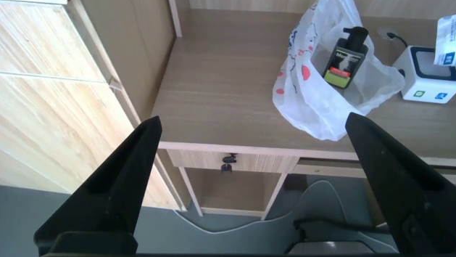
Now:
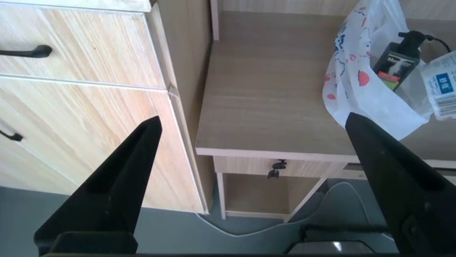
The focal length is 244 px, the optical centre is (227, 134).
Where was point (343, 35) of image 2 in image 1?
[295, 31]
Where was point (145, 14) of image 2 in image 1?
[64, 6]
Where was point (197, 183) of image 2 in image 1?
[165, 178]
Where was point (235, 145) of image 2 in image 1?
[182, 138]
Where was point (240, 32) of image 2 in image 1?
[204, 29]
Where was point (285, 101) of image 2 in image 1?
[239, 96]
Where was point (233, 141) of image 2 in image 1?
[181, 134]
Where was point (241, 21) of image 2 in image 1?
[207, 19]
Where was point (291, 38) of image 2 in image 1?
[254, 35]
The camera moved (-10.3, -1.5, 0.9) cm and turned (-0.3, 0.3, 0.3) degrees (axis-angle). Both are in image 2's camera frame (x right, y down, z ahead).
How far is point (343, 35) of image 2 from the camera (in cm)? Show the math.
Same point in image 1: (295, 31)
Lens distortion: small
Without the rotation = (295, 31) rotated by (0.3, -0.3, -0.3) degrees = (293, 29)
Disparity in x = 293 - 343 = -50 px
Pixels from centre = 293 - 227 = 66 px
Depth = (focal length * move right - pixels from centre * move ahead) / disparity = (244 * (-10.3) - 66 * 0.9) / (-50) = (-2513.2 - 59.4) / (-50) = -2572.6 / (-50) = 51.5 cm
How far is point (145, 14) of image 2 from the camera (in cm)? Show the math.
Same point in image 1: (64, 6)
Lens distortion: small
Without the rotation = (64, 6) rotated by (0.3, -0.3, -0.3) degrees = (61, 5)
Disparity in x = 61 - 145 = -84 px
Pixels from centre = 61 - 227 = -166 px
Depth = (focal length * move right - pixels from centre * move ahead) / disparity = (244 * (-10.3) - (-166) * 0.9) / (-84) = (-2513.2 - (-149.4)) / (-84) = -2363.8 / (-84) = 28.1 cm
